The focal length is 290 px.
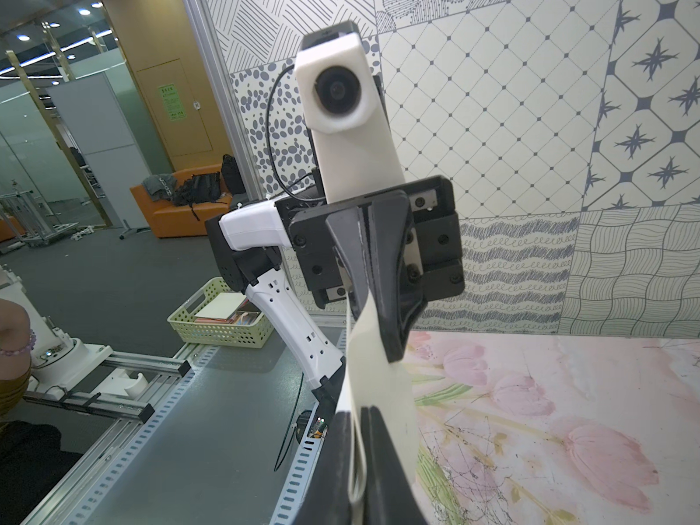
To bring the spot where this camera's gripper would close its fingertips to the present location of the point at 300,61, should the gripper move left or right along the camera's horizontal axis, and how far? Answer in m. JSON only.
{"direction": "left", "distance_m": 0.024}

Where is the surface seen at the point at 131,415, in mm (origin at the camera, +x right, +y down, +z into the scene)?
(-491, 321, 673)

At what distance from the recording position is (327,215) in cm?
16.7

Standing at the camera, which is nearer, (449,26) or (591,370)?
(449,26)

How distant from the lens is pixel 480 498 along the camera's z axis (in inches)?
17.33

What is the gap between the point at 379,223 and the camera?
0.482ft

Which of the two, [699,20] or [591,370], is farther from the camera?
[591,370]

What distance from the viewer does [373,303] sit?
11.5 cm

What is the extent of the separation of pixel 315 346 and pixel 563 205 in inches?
21.08

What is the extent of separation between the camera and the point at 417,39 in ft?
1.636

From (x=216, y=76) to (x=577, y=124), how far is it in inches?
27.56

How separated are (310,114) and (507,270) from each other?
65.1 centimetres

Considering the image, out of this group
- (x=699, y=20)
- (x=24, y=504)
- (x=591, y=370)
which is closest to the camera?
(x=699, y=20)

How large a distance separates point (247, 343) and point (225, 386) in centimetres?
11.6

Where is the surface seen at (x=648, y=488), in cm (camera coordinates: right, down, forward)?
(41.7, 29.4, 41.0)

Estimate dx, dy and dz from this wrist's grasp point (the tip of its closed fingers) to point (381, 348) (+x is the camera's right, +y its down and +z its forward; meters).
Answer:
(0.009, -0.020, 0.008)

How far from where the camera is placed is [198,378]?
2.475ft

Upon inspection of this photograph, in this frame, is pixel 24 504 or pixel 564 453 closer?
pixel 564 453

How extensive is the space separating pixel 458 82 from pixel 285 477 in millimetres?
716

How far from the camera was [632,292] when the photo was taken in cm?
61.5

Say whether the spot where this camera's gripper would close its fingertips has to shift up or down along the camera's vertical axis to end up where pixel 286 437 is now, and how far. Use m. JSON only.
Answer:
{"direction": "down", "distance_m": 0.268}

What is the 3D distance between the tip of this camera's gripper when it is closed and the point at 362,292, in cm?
4.5

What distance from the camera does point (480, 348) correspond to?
2.173 ft

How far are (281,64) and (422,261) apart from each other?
0.571m

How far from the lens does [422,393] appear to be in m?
0.599

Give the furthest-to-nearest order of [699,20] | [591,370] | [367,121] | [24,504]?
[24,504] > [591,370] > [699,20] > [367,121]

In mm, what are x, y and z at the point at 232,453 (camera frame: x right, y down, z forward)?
(-225, 342, 574)
